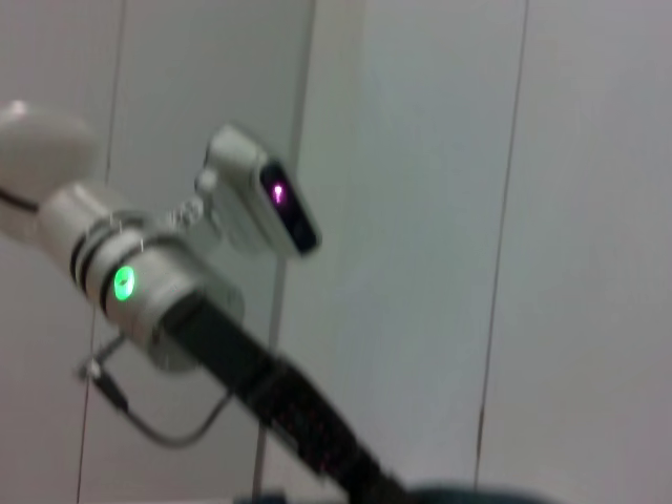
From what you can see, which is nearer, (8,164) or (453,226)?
(8,164)

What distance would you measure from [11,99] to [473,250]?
1.094m

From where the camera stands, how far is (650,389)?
1.448 ft

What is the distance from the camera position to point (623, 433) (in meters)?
0.461

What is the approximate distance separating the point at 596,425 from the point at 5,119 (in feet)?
1.497

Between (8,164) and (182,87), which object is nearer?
(8,164)

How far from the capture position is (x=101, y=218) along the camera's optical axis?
344 millimetres

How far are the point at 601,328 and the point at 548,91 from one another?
211 millimetres

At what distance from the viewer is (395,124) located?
2.753 ft

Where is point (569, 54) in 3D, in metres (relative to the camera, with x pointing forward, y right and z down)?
(0.536, 0.189, -0.167)

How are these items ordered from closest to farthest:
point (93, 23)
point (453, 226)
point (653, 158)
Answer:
1. point (653, 158)
2. point (453, 226)
3. point (93, 23)

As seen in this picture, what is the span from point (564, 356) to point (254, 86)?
1059 mm

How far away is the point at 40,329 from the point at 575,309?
1.211m

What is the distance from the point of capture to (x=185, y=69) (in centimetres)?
137.1

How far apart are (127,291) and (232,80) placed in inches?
45.61

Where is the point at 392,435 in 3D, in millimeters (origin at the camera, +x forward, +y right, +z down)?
(781, 60, 222)

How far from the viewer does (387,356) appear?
2.643ft

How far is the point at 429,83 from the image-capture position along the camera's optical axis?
761 mm

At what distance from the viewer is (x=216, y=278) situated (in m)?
0.317

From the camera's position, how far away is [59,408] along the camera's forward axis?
140.6cm

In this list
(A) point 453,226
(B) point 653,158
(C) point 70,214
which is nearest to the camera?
(C) point 70,214

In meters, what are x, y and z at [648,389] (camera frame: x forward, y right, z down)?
(0.443, 0.211, 0.093)
